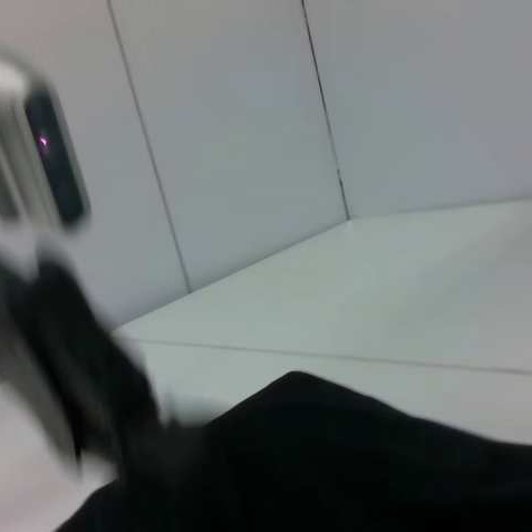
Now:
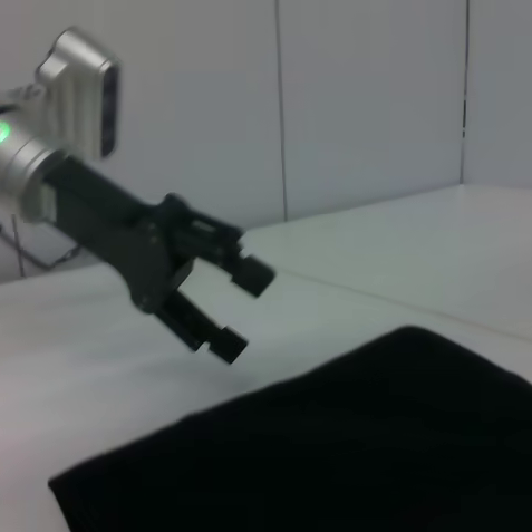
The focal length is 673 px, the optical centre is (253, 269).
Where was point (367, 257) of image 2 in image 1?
[268, 312]
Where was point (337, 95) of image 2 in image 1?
[211, 163]
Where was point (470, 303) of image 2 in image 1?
[366, 340]
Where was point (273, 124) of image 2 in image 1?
[155, 202]
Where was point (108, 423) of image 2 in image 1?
out of view
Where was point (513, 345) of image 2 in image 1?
[408, 373]
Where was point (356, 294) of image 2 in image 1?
[261, 354]
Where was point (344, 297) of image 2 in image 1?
[250, 359]
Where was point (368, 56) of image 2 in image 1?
[232, 122]
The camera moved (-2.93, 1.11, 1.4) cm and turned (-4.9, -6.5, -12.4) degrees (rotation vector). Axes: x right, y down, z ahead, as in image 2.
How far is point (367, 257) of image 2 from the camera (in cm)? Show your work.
In image 1: (268, 312)
Lens distortion: small
With the camera's turn undone = (268, 312) rotated by (4.9, 6.5, 12.4) degrees = (341, 265)
Disparity in x = 341 - 367 = -26 px
Pixels from centre = 341 - 253 = 88 px
Depth = (focal length × move right - pixels from centre × move ahead) / disparity = (673 × (-2.93) - 88 × 1.4) / (-26) = (-1971.89 - 123.2) / (-26) = -2095.09 / (-26) = 80.6 cm
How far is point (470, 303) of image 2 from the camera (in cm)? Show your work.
In image 1: (366, 340)
Lens distortion: small
With the camera's turn undone = (366, 340) rotated by (4.9, 6.5, 12.4) degrees = (433, 315)
Disparity in x = 433 - 470 = -37 px
Pixels from centre = 433 - 253 = 180 px
Depth = (focal length × move right - pixels from centre × move ahead) / disparity = (673 × (-2.93) - 180 × 1.4) / (-37) = (-1971.89 - 252) / (-37) = -2223.89 / (-37) = 60.1 cm
